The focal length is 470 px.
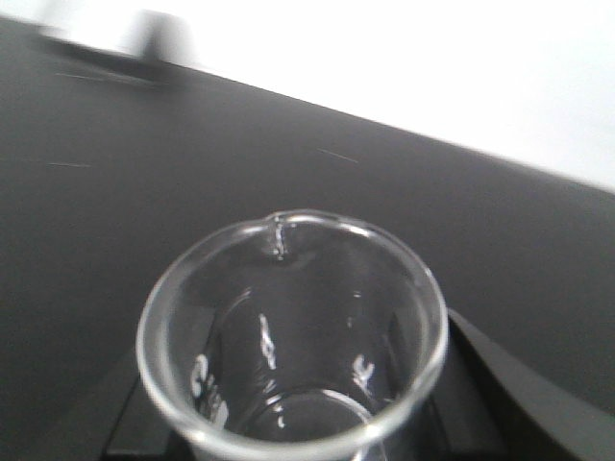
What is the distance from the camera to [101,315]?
0.328 metres

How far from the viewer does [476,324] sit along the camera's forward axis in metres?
0.381

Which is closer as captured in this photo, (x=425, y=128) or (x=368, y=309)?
(x=368, y=309)

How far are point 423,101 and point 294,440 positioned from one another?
0.557m

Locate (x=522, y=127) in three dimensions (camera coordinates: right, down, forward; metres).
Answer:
(0.265, -0.107, 0.587)

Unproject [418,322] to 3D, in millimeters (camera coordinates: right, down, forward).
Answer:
(23, 22, 98)

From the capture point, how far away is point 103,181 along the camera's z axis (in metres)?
0.464

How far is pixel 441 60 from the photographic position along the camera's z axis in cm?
58.0

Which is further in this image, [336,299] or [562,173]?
[562,173]

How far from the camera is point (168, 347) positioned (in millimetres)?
92

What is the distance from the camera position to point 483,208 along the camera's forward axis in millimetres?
540

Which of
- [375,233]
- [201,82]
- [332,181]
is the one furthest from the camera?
[201,82]

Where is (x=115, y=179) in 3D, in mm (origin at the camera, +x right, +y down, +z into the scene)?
(-186, -35, 470)

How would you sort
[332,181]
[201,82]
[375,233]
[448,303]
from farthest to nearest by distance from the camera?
[201,82], [332,181], [448,303], [375,233]

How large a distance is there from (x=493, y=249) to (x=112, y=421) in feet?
1.486

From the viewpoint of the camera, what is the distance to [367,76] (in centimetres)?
62.1

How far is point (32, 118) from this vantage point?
541 millimetres

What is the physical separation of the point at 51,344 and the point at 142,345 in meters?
0.258

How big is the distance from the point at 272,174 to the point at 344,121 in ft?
0.655

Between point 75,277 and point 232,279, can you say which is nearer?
point 232,279

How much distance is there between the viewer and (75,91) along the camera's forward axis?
2.023ft

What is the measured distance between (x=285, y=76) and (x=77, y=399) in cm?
49.8

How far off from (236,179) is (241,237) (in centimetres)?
39.7
